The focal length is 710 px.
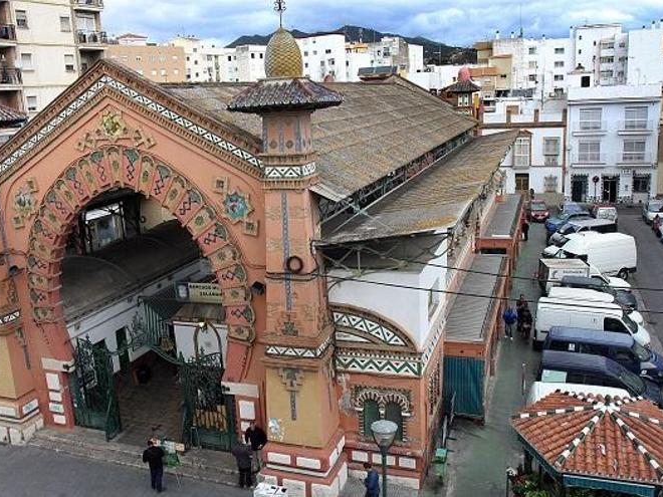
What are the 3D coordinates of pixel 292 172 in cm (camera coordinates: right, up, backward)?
(-86, 170, -1578)

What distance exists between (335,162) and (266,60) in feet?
12.0

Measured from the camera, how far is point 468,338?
20619mm

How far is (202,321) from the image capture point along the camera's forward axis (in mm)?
20605

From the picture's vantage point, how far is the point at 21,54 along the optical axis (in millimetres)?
42035

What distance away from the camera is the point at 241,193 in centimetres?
1691

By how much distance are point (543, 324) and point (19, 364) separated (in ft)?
59.9

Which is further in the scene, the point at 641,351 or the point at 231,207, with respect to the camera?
the point at 641,351

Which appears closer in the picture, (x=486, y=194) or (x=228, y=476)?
(x=228, y=476)

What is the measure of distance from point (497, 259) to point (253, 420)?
14.3 meters

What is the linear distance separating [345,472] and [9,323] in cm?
1047

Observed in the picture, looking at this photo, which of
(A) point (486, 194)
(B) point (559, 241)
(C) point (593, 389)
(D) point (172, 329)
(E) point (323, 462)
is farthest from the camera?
(B) point (559, 241)

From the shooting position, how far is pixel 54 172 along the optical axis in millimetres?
18745

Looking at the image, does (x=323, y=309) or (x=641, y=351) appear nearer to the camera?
(x=323, y=309)

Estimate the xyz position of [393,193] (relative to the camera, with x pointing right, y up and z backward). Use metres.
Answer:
(1.97, 1.77, -22.84)

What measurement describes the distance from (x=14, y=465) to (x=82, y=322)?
4509mm

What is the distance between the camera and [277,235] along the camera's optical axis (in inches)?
637

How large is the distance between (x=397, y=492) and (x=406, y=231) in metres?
6.65

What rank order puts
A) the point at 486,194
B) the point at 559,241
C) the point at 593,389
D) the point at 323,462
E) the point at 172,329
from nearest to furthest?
the point at 323,462 → the point at 593,389 → the point at 172,329 → the point at 486,194 → the point at 559,241

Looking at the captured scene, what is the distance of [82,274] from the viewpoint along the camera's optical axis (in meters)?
22.7

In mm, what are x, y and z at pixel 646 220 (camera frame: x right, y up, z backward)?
(21100, 1888, -48501)

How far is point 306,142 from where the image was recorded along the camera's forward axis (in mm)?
15780

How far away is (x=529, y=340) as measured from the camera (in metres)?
28.0
